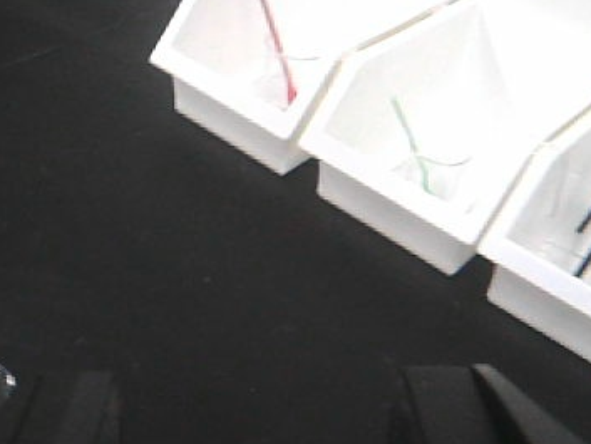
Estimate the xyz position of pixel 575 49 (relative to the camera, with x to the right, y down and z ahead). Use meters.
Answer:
(0.227, -0.140, 0.682)

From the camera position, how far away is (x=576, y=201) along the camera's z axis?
24.17 inches

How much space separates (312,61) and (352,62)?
112mm

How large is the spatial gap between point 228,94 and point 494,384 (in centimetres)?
55.5

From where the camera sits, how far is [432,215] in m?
0.565

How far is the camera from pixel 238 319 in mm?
548

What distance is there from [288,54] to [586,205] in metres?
0.278

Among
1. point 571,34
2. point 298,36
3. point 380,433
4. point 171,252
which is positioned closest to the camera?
point 380,433

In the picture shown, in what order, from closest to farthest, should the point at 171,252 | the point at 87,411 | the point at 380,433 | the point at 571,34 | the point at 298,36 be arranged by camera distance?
1. the point at 87,411
2. the point at 380,433
3. the point at 171,252
4. the point at 571,34
5. the point at 298,36

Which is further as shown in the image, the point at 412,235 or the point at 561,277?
the point at 412,235

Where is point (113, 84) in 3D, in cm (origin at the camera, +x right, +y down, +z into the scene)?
(-16.6, -12.5, 74.3)

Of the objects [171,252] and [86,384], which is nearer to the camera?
[86,384]

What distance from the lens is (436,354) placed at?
1.804 ft

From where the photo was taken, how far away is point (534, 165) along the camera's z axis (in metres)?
0.547

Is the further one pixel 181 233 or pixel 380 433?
pixel 181 233

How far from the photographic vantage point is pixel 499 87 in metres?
0.728

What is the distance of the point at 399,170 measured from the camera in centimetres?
64.9

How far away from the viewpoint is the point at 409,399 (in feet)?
0.351

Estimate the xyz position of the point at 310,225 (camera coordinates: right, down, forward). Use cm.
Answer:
(1.2, 0.3, 63.1)

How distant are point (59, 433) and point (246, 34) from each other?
2.146 ft

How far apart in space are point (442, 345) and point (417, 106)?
22.7cm

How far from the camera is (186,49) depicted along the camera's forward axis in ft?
2.242

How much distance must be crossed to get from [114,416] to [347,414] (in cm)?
40.9
